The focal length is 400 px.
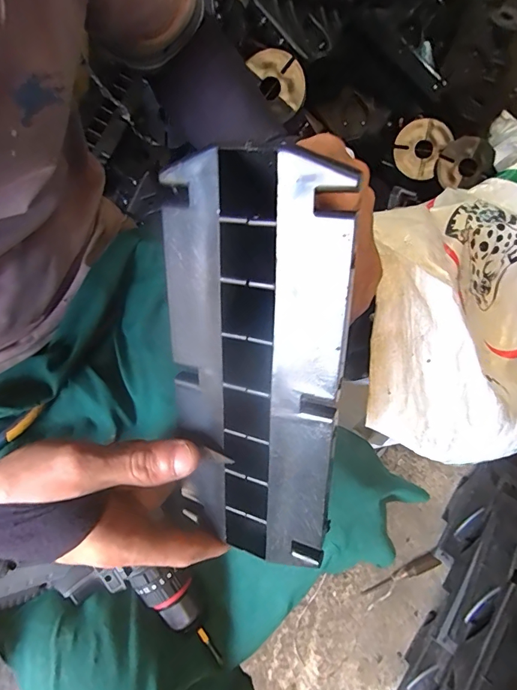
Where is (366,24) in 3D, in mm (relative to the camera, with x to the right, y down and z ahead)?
(200, -593, 747)

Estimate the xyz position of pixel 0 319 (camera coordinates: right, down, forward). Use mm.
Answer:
(-236, -23, 370)

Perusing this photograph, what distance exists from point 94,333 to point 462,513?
0.669m

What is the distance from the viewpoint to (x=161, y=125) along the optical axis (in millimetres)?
806

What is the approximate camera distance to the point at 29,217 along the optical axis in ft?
1.122

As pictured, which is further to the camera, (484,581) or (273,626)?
(484,581)

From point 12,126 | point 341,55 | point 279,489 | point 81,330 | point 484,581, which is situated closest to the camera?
point 279,489

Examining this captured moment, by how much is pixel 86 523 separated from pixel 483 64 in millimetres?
1215

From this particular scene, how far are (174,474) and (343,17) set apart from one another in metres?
0.942

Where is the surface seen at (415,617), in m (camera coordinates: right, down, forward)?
(0.280, 0.484, 0.717)

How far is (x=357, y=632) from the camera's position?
70.6 cm

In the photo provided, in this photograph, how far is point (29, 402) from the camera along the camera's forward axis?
1.263ft

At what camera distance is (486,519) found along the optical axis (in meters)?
0.643

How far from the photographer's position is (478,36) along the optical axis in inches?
37.50

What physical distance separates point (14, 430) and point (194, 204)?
12.89 inches

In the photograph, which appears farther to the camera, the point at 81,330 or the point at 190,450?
the point at 81,330

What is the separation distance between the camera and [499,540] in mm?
603

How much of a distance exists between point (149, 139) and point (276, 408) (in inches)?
31.75

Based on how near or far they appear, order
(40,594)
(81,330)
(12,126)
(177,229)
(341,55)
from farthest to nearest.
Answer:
1. (341,55)
2. (81,330)
3. (40,594)
4. (12,126)
5. (177,229)

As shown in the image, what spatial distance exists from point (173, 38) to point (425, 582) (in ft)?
2.863

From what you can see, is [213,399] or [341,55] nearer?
[213,399]

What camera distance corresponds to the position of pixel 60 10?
240 mm

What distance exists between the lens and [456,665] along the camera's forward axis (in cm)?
55.3
